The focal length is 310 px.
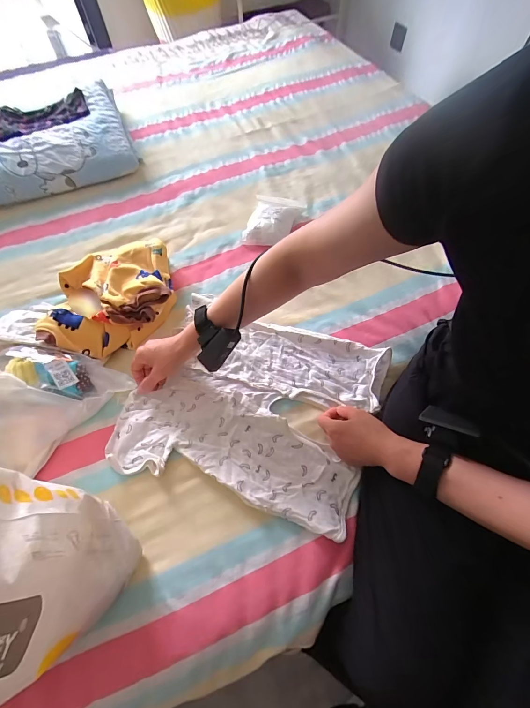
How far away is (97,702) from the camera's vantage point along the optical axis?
14.70 inches

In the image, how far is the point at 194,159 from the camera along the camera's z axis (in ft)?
2.917

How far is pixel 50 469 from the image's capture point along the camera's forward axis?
488mm

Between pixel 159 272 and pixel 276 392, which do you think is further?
pixel 159 272

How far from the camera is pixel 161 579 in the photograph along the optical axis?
0.425 metres

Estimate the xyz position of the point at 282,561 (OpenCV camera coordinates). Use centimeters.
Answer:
(2.4, 28.8, 43.4)

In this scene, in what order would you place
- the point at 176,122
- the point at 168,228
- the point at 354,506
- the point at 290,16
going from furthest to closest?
the point at 290,16 > the point at 176,122 > the point at 168,228 > the point at 354,506

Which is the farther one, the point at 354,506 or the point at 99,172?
the point at 99,172

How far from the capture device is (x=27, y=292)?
672 mm

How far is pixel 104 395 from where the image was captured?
0.529 metres

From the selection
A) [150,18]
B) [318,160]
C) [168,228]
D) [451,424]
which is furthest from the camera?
[150,18]

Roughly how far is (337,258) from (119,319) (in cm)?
39.7

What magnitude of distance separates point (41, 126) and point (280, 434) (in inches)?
41.06

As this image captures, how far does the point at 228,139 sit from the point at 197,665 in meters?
1.134

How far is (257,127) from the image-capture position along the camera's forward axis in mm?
946

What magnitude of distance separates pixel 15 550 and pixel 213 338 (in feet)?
0.972

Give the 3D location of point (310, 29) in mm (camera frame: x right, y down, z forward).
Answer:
(190, -1351, 1299)

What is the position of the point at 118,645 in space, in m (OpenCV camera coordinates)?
(-0.184, 0.367, 0.393)

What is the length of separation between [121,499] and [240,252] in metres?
0.532

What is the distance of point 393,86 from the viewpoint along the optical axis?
39.69 inches

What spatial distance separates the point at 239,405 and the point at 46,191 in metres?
0.759

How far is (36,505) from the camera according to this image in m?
0.294

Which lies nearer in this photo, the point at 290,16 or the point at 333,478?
the point at 333,478
